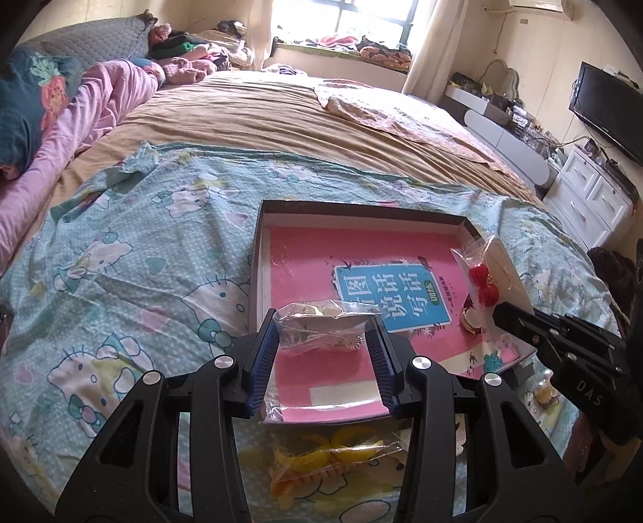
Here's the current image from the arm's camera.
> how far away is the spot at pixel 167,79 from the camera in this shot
0.883 m
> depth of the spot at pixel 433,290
0.268 m
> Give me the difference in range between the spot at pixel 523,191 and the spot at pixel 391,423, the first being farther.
0.490 m
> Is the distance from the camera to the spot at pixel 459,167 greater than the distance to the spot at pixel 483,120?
No
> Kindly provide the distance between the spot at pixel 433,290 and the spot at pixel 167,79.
1.512 m
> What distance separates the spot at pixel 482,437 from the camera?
0.046 m
